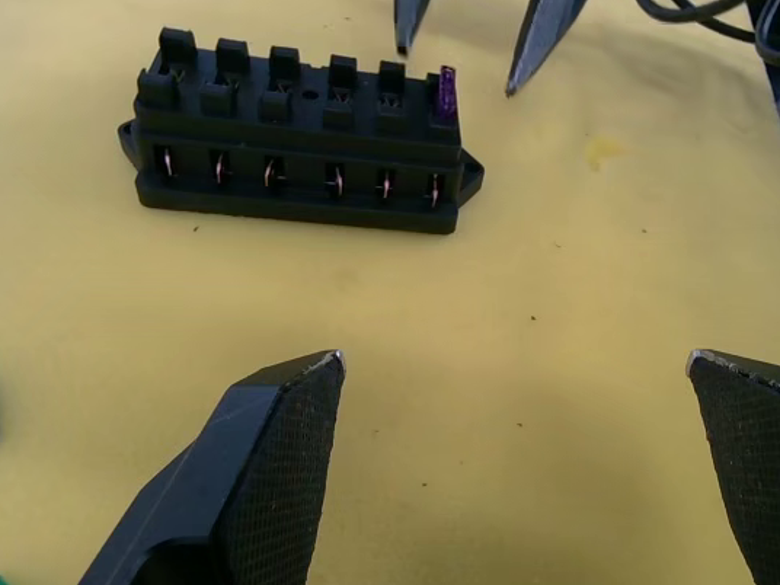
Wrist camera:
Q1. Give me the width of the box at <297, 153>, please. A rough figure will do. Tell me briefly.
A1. My estimate is 46mm.

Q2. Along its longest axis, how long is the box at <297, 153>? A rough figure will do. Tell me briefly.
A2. 85mm end to end.

